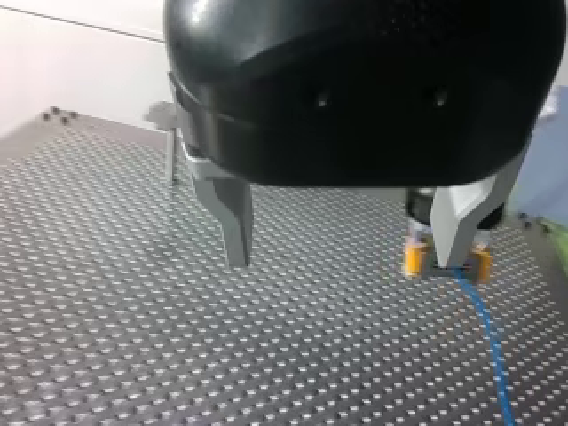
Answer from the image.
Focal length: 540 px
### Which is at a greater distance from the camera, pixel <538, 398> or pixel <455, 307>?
Pixel <455, 307>, I'd say.

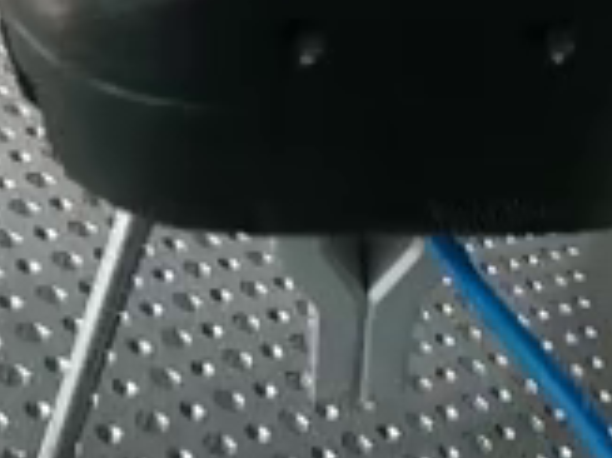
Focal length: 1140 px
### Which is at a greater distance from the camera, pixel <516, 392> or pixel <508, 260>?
Pixel <508, 260>, I'd say.

